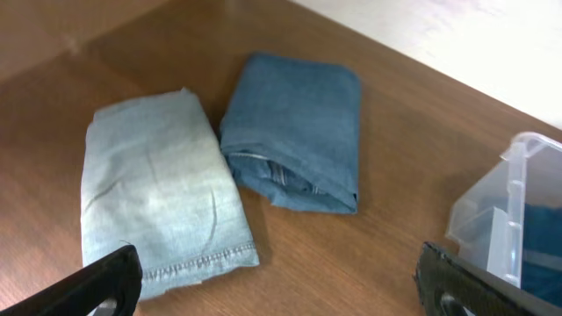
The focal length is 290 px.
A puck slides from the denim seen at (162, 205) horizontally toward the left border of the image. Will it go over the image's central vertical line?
No
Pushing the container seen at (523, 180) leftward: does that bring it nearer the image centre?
Yes
